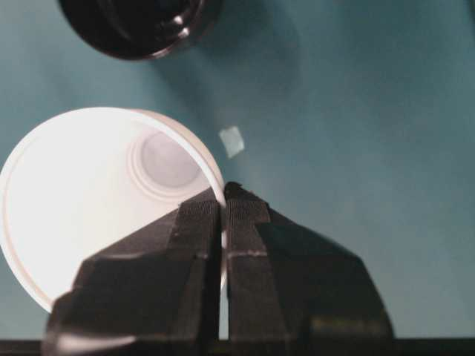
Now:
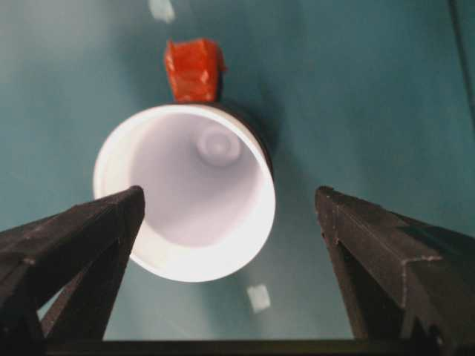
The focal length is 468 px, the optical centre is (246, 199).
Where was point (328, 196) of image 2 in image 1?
on the gripper
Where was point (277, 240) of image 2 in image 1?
[247, 78]
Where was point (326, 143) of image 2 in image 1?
out of view
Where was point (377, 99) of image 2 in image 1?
out of view
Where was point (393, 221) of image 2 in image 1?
on the gripper
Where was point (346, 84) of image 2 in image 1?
out of view
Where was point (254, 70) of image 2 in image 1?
out of view
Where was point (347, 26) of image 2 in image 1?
out of view
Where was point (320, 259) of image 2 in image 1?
[293, 94]
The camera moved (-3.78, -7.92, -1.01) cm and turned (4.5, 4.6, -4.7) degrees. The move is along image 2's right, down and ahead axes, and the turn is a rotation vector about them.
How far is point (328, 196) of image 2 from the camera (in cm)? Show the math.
In image 1: it moves with the camera, so can't triangulate
Depth by eye ~ 11.1 cm
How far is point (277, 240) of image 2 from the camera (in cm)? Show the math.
In image 1: (247, 78)
Lens distortion: small
Corrected for the turn = (247, 78) rotated by (-4.5, -4.6, 4.7) degrees = (218, 115)
Disparity in y = 115 - 240 = -125 px
Pixels from centre = 115 - 199 = -84 px
Depth = (focal length * move down - pixels from centre * move ahead) / disparity = (468 * (-7.92) - (-84) * (-1.01)) / (-125) = (-3706.56 - 84.84) / (-125) = -3791.4 / (-125) = 30.3 cm
